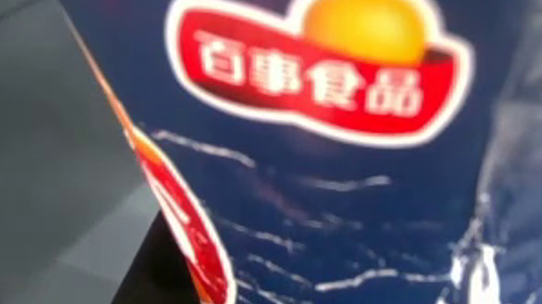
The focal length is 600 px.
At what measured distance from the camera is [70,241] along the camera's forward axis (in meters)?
0.308

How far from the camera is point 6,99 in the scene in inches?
13.91

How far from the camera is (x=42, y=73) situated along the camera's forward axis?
0.371m

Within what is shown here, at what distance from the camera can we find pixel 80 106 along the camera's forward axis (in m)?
0.363

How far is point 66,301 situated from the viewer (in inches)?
11.32

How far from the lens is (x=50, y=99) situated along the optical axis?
361 millimetres

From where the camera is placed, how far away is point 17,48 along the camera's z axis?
1.244 ft
